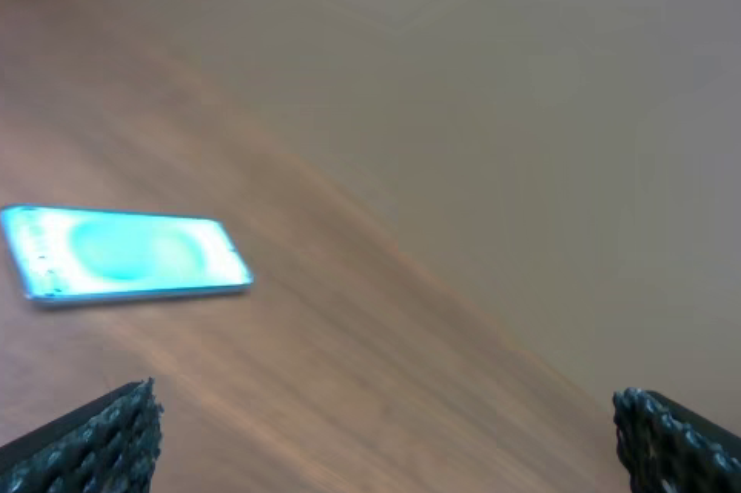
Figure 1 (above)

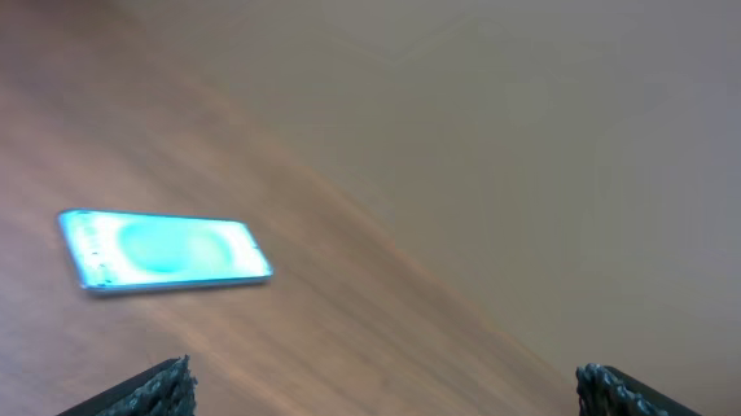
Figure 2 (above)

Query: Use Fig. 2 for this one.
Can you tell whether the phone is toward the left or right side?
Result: left
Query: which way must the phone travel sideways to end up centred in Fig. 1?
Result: right
